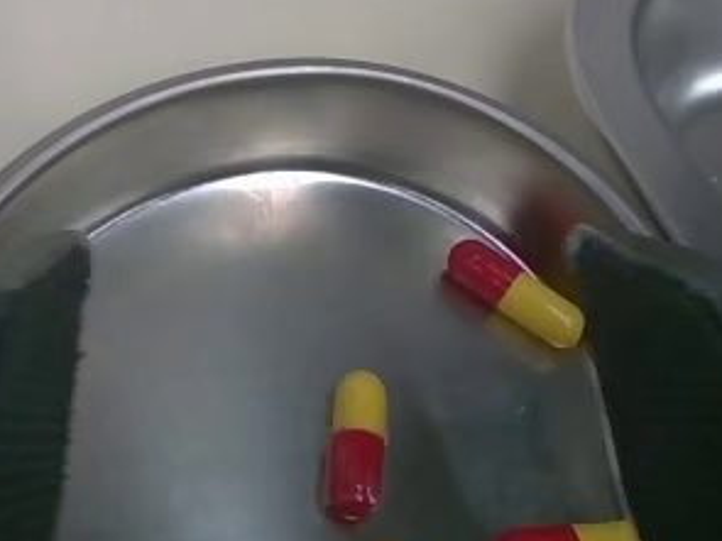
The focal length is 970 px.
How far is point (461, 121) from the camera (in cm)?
15.5
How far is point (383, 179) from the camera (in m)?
0.158
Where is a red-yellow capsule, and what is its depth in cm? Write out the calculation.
Position in the image: (358, 429)
Opposite edges: (356, 373), (356, 522)
Apparent span = 522 - 373 = 149 px
Physical span ≈ 2.1 cm
Depth = focal length × physical span / apparent span = 970 × 2.1 / 149 = 13.7 cm
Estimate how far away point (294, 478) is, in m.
0.131
